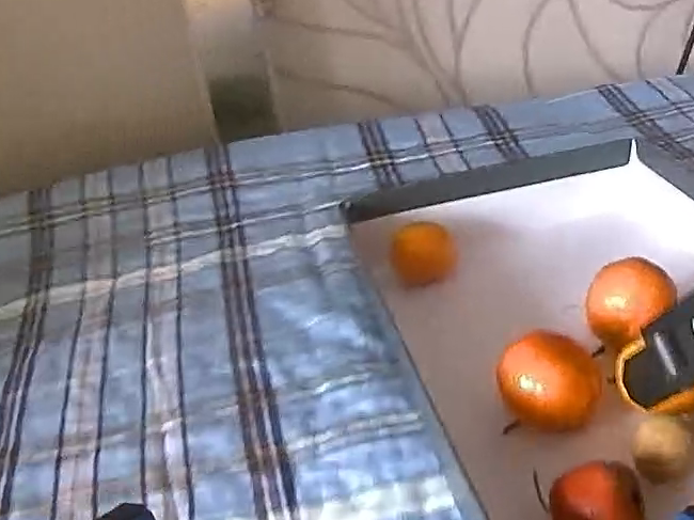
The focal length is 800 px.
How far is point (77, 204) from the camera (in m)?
0.508
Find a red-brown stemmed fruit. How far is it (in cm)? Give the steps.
Position in the image: (595, 507)
Edge pixels: (548, 513), (644, 503)
Apparent size = √((644 − 548)² + (513 − 503)²) = 97 px
True size ≈ 3.1 cm
Distance from the camera = focal length × true size ÷ apparent size = 800 × 3.1 ÷ 97 = 25.6 cm
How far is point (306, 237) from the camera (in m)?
0.477
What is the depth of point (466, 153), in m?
0.538
